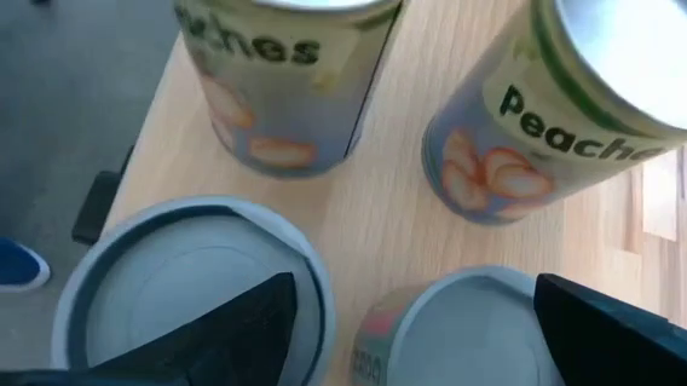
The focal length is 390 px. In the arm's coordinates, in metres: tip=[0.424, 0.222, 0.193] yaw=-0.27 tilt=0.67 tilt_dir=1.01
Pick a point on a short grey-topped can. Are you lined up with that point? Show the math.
Short grey-topped can: pixel (477, 351)
Going straight down, the gripper lands at: (420, 287)
Offset right in the picture: about 0.016 m
Offset up in the picture: about -0.016 m
Picture right, in the arm's axes = (cos(yaw), sin(yaw)) = (cos(-0.27), sin(-0.27)) = (0.964, -0.267)
Picture up, in the arm's axes = (-sin(yaw), cos(yaw)) = (0.267, 0.964)
Move = offset right * picture right + offset up * picture up = 0.016 * (0.964, -0.267) + (-0.016) * (0.267, 0.964) = (0.011, -0.020) m
Target = tip + move = (0.424, 0.222) + (0.011, -0.020) = (0.435, 0.202) m
Length of the move = sqrt(0.011^2 + (-0.020)^2) = 0.023 m
Lined up (within 0.02 m)? 0.023 >= 0.02, so no
